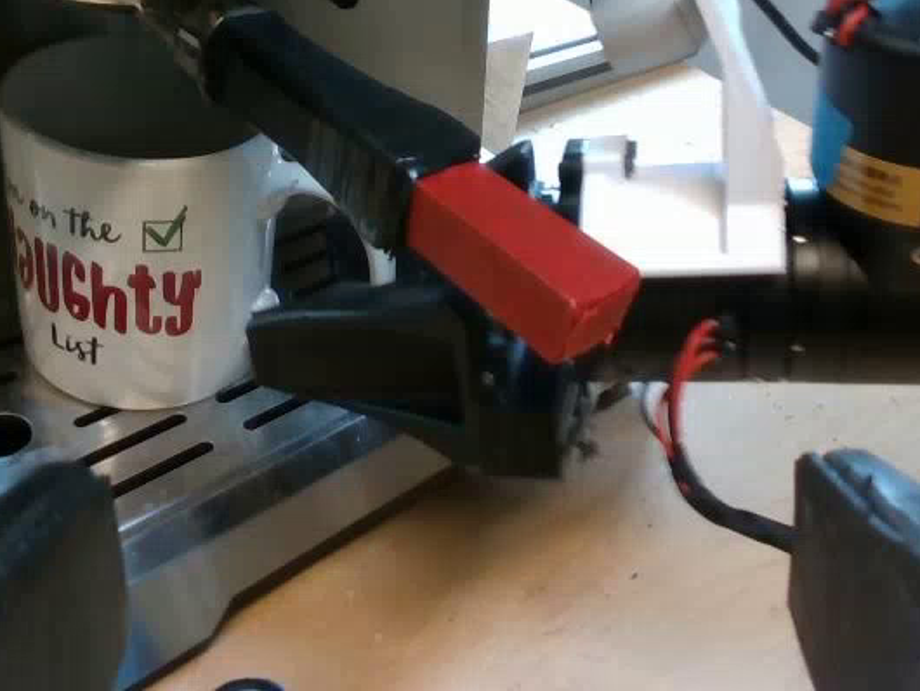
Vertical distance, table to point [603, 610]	0 centimeters.
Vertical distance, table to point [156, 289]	11 centimeters.
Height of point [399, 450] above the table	4 centimeters.
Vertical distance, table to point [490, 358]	15 centimeters.
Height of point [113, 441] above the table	6 centimeters.
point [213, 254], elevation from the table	12 centimeters.
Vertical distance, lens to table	30 centimeters.
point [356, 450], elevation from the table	5 centimeters.
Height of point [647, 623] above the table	0 centimeters.
